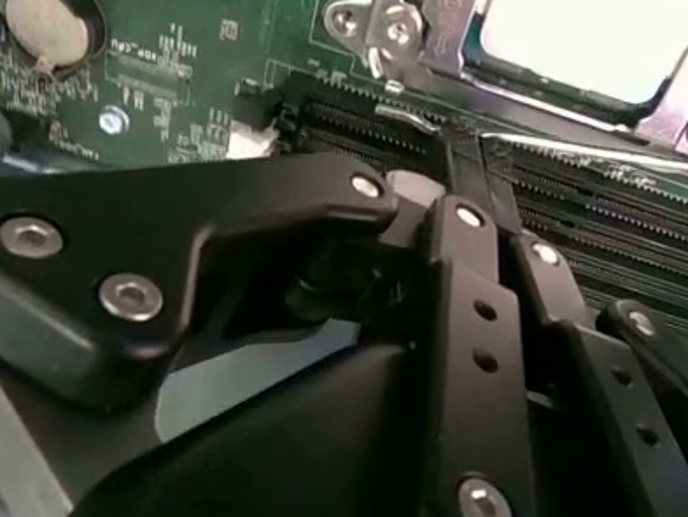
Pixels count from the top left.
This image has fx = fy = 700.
> Is it more than 3 in from the camera to the spot at (x=653, y=128)? True or false?
true
> Please report the distance between the lens and the spot at (x=186, y=447). Reply in plain English.
Approximately 2.6 in.
> Is the spot at (x=559, y=149) more distant from the camera than 2 in? True or false?
true
> Is the spot at (x=189, y=127) nearer to the point the photo was taken from than the spot at (x=20, y=377)? True or false?
false
> What's the distance from my viewpoint to the spot at (x=98, y=344)? Reply in plain English.
2.7 in.
> Between the spot at (x=186, y=447) and the spot at (x=471, y=451), how far is it? Reply in plain English.
Around 1.1 in.
